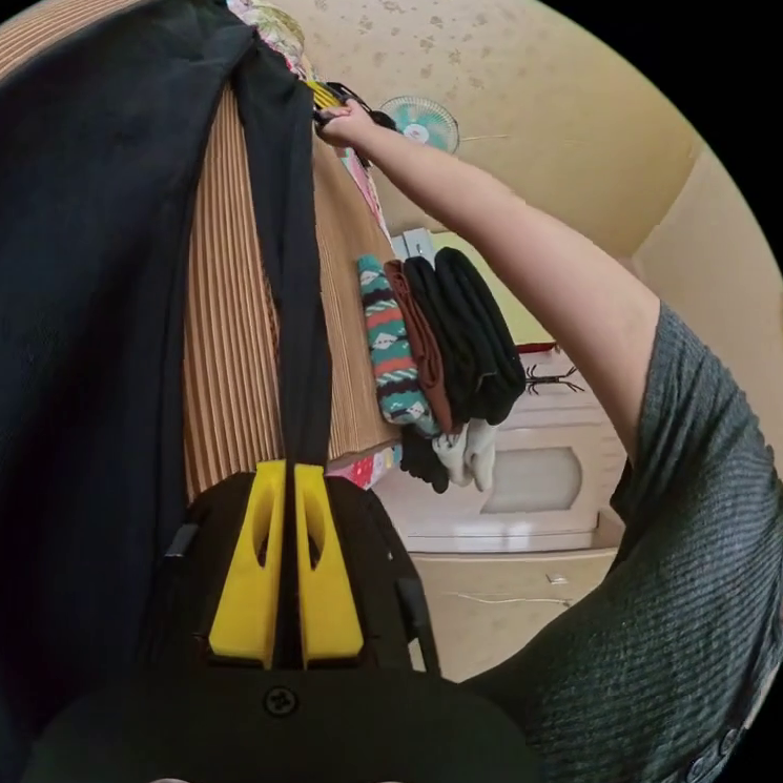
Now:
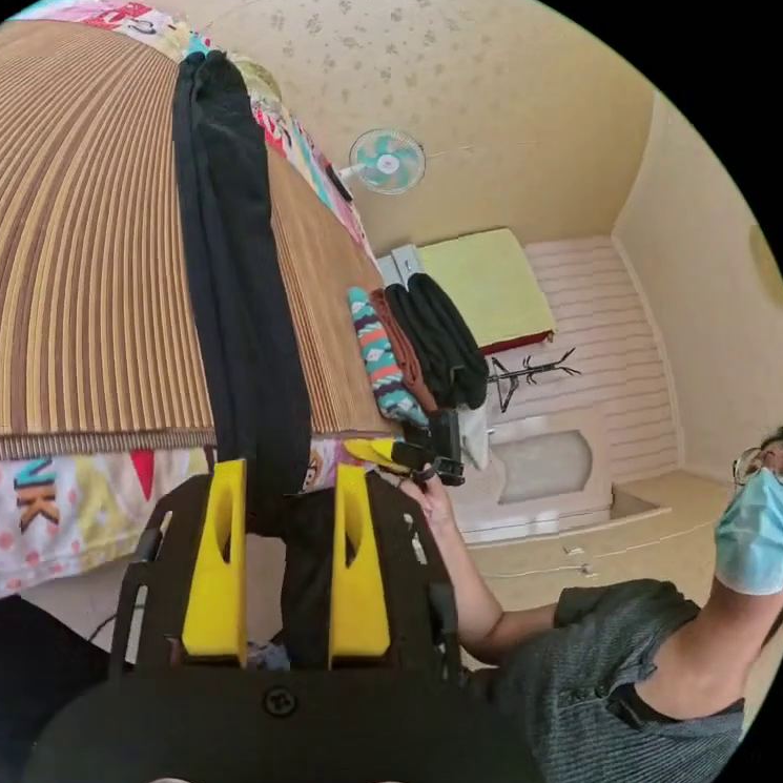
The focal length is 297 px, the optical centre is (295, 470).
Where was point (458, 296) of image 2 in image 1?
hidden
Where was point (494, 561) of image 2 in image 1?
[474, 579]
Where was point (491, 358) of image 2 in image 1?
hidden
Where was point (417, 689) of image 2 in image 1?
on the gripper
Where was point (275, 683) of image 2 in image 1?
on the gripper
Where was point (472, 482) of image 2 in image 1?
[456, 488]
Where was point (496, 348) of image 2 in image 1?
hidden
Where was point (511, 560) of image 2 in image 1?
[492, 581]
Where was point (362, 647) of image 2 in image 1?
on the gripper
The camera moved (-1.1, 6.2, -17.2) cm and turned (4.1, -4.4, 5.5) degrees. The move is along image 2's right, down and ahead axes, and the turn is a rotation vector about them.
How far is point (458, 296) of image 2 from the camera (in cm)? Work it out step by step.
In image 1: hidden, so can't triangulate
Depth ~ 185.6 cm
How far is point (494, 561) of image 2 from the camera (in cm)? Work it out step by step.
In image 1: (474, 579)
Lens distortion: too large to triangulate
Depth ~ 136.4 cm
